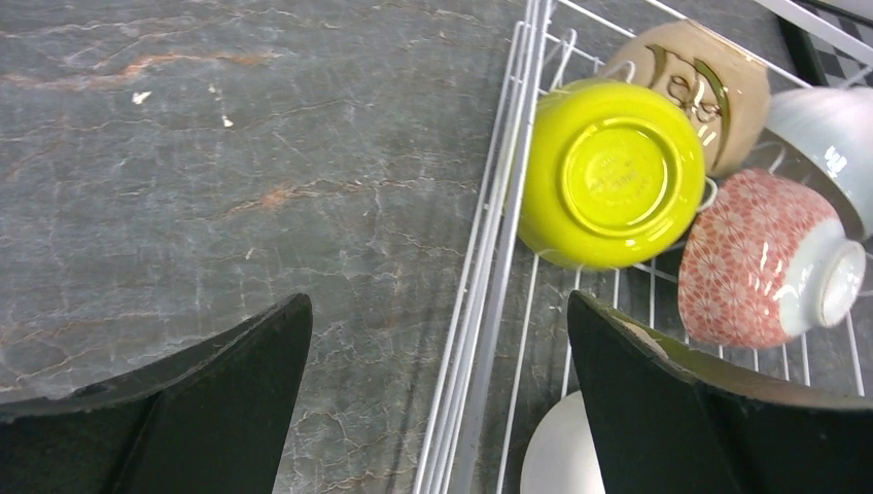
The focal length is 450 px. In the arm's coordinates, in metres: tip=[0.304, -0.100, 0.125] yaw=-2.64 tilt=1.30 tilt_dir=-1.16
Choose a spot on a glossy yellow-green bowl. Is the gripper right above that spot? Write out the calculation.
Glossy yellow-green bowl: at (617, 170)
Where the gripper would land: (375, 357)
Error right in the image ≈ 0.095 m
Error up in the image ≈ 0.078 m
Image right, in the arm's axes = (cos(yaw), sin(yaw)) = (cos(-2.64), sin(-2.64)) = (-0.877, -0.481)
Image up, in the arm's axes = (-sin(yaw), cos(yaw)) = (0.481, -0.877)
Move = error right * image right + error up * image up = 0.095 * (-0.877, -0.481) + 0.078 * (0.481, -0.877) = (-0.046, -0.114) m
Target = tip + move = (0.304, -0.100) + (-0.046, -0.114) = (0.258, -0.214) m
Length of the move = sqrt((-0.046)^2 + (-0.114)^2) = 0.123 m
Lined up (within 0.02 m)? 0.123 >= 0.02, so no
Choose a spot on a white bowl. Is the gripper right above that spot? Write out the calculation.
White bowl: at (819, 117)
Where the gripper would land: (375, 357)
Error right in the image ≈ 0.250 m
Error up in the image ≈ 0.140 m
Image right, in the arm's axes = (cos(yaw), sin(yaw)) = (cos(-2.64), sin(-2.64)) = (-0.877, -0.481)
Image up, in the arm's axes = (-sin(yaw), cos(yaw)) = (0.481, -0.877)
Move = error right * image right + error up * image up = 0.250 * (-0.877, -0.481) + 0.140 * (0.481, -0.877) = (-0.152, -0.243) m
Target = tip + move = (0.304, -0.100) + (-0.152, -0.243) = (0.152, -0.343) m
Length of the move = sqrt((-0.152)^2 + (-0.243)^2) = 0.287 m
Lined up (within 0.02 m)? 0.287 >= 0.02, so no
